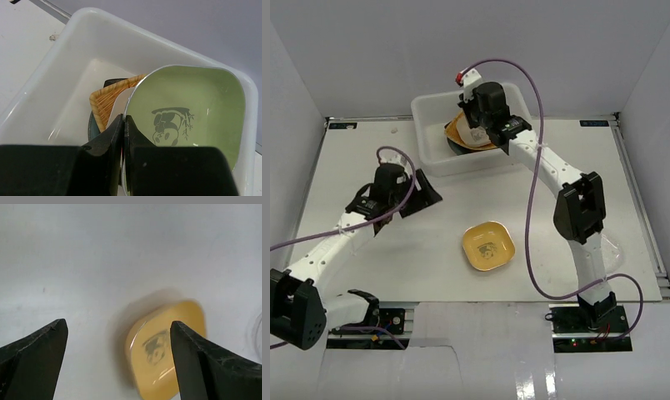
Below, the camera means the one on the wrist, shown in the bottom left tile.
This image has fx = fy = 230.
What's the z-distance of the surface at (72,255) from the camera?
Roughly 0.25 m from the viewpoint.
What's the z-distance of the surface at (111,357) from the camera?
Roughly 0.31 m from the viewpoint.
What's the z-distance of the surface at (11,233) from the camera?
Roughly 0.21 m from the viewpoint.
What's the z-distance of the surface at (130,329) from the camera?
Roughly 0.32 m from the viewpoint.
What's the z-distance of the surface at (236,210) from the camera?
Roughly 0.39 m from the viewpoint.
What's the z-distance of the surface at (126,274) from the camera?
Roughly 0.29 m from the viewpoint.
